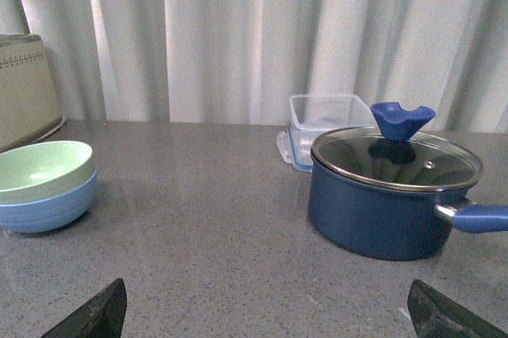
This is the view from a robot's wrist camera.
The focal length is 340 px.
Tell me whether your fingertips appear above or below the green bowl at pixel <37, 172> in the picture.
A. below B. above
A

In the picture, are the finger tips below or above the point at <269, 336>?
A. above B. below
A

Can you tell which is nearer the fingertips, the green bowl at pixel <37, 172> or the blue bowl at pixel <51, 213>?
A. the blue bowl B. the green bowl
A

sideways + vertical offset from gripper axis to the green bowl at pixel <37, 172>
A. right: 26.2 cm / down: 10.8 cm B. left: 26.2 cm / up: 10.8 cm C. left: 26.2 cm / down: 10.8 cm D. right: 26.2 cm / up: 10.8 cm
C

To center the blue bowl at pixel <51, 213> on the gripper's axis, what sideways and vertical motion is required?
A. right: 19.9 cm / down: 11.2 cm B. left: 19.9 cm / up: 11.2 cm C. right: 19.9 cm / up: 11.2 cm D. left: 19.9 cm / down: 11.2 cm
D

